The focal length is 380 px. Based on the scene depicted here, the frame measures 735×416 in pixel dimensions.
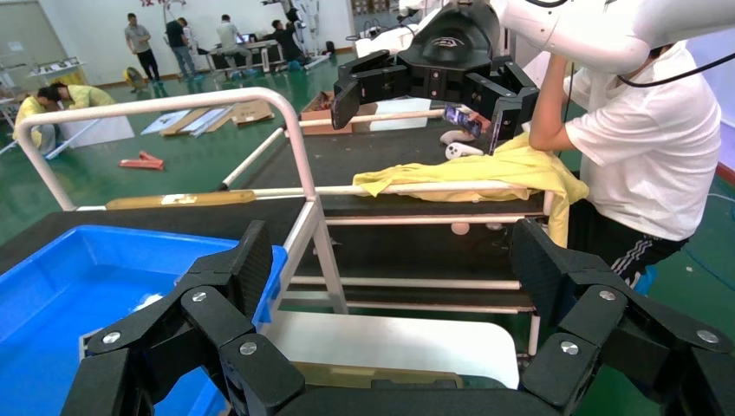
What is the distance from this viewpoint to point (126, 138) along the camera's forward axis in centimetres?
415.5

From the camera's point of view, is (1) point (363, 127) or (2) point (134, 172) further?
(2) point (134, 172)

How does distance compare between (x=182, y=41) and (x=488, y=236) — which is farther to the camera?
(x=182, y=41)

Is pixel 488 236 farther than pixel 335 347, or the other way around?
pixel 488 236

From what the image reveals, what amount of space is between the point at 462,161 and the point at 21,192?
4178 mm

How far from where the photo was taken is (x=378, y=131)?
1714mm

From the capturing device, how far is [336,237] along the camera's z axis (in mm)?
1628

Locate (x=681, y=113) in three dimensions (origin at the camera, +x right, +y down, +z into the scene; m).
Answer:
(0.683, -0.217, 0.814)

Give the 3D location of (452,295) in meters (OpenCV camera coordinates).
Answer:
(0.297, 0.293, 1.340)

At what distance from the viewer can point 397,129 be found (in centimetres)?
169.2

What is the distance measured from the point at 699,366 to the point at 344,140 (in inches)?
64.58

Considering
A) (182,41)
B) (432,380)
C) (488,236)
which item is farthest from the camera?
(182,41)

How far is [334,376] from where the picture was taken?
65.3 centimetres

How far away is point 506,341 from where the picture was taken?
716 millimetres

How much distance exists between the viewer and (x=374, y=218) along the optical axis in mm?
1161

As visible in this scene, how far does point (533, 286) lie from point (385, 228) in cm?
151.8

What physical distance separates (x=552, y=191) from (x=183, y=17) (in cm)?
663.2

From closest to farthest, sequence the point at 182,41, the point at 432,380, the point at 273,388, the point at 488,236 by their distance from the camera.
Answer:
the point at 273,388, the point at 432,380, the point at 488,236, the point at 182,41

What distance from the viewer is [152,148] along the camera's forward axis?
3.90 meters

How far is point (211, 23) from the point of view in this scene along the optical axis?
592.3 centimetres

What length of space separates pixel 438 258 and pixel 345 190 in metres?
0.51

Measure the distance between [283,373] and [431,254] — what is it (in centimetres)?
144.1

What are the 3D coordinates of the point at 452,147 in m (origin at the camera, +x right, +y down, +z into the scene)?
(0.297, -0.231, 1.341)
